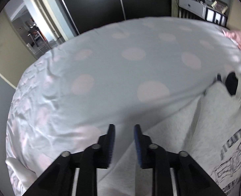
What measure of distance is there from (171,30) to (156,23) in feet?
0.312

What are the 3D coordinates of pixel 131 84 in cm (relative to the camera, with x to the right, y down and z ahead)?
(2.5, -3.1, 23.9)

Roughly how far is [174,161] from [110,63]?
0.284 metres

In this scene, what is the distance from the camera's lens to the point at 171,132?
169 millimetres

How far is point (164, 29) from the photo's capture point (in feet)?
1.145

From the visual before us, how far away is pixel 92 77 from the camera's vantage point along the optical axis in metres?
0.278

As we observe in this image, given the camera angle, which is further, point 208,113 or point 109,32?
point 109,32

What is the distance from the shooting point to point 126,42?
1.095 feet

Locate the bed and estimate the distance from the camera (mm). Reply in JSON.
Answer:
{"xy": [124, 74], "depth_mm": 258}

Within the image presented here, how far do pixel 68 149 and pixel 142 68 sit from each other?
0.273 meters

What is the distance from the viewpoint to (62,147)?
0.649ft

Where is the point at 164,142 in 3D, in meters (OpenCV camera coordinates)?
(0.082, 0.083, 0.164)

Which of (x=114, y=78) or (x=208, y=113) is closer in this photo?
(x=208, y=113)

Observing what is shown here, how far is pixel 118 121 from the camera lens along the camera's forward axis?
20.4 centimetres

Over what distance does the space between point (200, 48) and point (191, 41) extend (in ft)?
0.158

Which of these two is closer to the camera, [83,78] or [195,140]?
[195,140]

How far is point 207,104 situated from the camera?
0.169m

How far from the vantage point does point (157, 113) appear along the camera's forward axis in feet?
0.637
